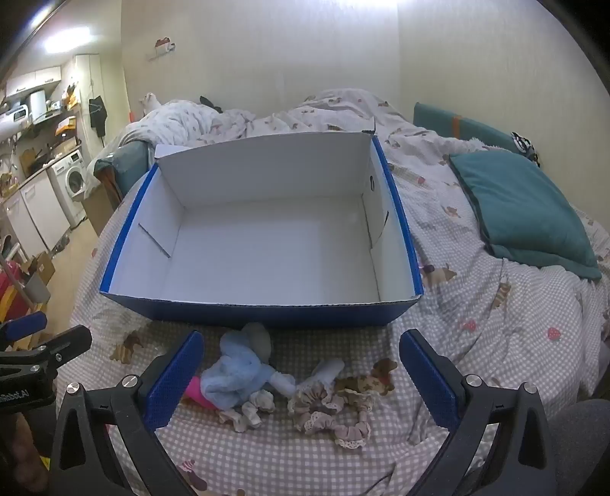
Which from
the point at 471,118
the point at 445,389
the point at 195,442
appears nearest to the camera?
the point at 445,389

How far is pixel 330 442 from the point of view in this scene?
0.162 m

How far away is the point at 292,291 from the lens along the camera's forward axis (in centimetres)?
30.6

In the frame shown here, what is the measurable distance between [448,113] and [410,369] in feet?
4.711

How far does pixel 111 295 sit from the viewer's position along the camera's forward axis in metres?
0.194

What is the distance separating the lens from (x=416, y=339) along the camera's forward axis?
9.1cm

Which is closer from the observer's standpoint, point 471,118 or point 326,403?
point 326,403

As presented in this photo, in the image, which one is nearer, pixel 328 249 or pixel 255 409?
pixel 255 409

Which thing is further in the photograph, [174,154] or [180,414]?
[174,154]

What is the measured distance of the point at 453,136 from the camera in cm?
93.2

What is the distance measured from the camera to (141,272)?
0.897ft

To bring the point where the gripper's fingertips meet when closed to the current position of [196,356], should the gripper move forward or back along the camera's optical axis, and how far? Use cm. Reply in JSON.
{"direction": "back", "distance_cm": 3.1}

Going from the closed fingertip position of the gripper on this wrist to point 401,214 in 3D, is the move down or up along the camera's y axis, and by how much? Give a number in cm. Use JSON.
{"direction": "up", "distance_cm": 8.5}

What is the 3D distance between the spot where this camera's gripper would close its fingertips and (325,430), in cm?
11.8

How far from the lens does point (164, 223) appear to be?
1.083 feet

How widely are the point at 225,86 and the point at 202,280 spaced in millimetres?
1606

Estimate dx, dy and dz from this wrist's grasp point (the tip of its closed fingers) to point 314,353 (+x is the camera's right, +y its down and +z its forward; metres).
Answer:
(0.012, 0.066, 0.127)

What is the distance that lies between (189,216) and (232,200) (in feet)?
0.286

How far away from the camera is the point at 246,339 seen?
0.216 m

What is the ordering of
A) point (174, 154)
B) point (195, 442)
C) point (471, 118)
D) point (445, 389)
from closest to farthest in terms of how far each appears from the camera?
point (445, 389) → point (195, 442) → point (174, 154) → point (471, 118)

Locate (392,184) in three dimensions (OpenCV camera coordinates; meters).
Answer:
(0.095, -0.085, 0.226)

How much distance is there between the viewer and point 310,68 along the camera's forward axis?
122.8 cm

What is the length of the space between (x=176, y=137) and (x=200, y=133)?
0.341 meters

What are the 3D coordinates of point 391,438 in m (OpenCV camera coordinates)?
(0.079, 0.156, 0.156)

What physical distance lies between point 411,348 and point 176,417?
241 millimetres

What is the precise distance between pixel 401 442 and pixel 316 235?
0.288 m

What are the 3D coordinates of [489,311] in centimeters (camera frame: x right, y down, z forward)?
(25.5, 6.5, 24.2)
